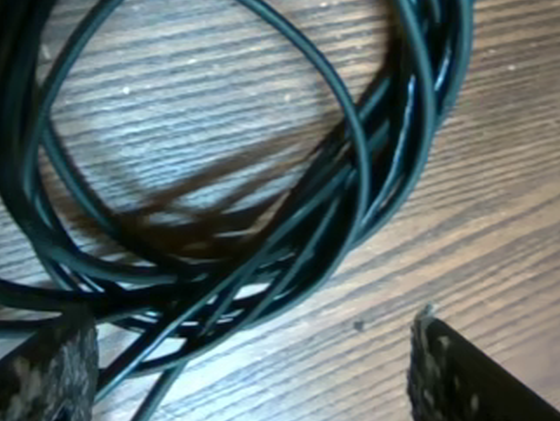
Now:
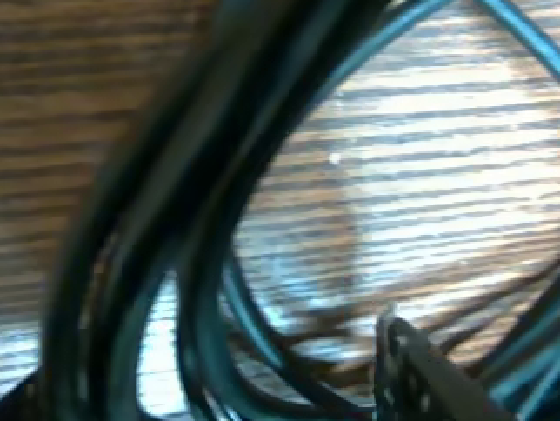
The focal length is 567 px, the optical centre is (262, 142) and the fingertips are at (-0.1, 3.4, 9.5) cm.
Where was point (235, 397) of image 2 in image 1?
[92, 264]
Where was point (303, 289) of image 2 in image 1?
[131, 186]
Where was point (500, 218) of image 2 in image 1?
[265, 119]
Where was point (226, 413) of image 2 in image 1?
[83, 279]
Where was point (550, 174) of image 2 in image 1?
[294, 84]
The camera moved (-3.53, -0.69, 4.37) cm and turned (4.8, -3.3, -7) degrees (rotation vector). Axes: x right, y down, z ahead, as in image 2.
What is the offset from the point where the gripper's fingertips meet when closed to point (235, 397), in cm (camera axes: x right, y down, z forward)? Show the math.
In image 1: (92, 264)
Lens distortion: small
With the camera's turn undone = (92, 264) rotated by (-4.8, 3.3, 7) degrees = (107, 292)
Shift in x = 107 − 235 = -128 px
Pixels from centre = 107 − 262 = -155 px
Depth = (focal length × move right − pixels from centre × move ahead) / shift = (567 × (-3.53) − (-155) × 4.37) / (-128) = (-2001.51 − (-677.35)) / (-128) = -1324.16 / (-128) = 10.3 cm
Right of the camera = (x − centre x) × depth / focal length = (235 − 262) × 10.3 / 567 = -0.5 cm
Down from the camera = (y − centre y) × depth / focal length = (397 − 142) × 10.3 / 567 = 4.6 cm
Offset = (right, down, depth) − fingertips = (-0.5, 4.6, 10.3) − (-0.1, 3.4, 9.5) = (-0.4, 1.2, 0.8) cm
Is that point where the fingertips would close? maybe
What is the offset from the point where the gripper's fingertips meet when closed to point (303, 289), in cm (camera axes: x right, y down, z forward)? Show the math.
In image 1: (131, 186)
Lens distortion: small
With the camera's turn undone = (131, 186) rotated by (-4.8, 3.3, 7) degrees = (157, 219)
Shift in x = 157 − 303 = -146 px
Pixels from centre = 157 − 262 = -105 px
Depth = (focal length × move right − pixels from centre × move ahead) / shift = (567 × (-3.53) − (-105) × 4.37) / (-146) = (-2001.51 − (-458.85)) / (-146) = -1542.66 / (-146) = 10.6 cm
Right of the camera = (x − centre x) × depth / focal length = (303 − 262) × 10.6 / 567 = 0.8 cm
Down from the camera = (y − centre y) × depth / focal length = (289 − 142) × 10.6 / 567 = 2.7 cm
Offset = (right, down, depth) − fingertips = (0.8, 2.7, 10.6) − (-0.1, 3.4, 9.5) = (0.9, -0.7, 1.1) cm
Is that point where the fingertips would close? maybe
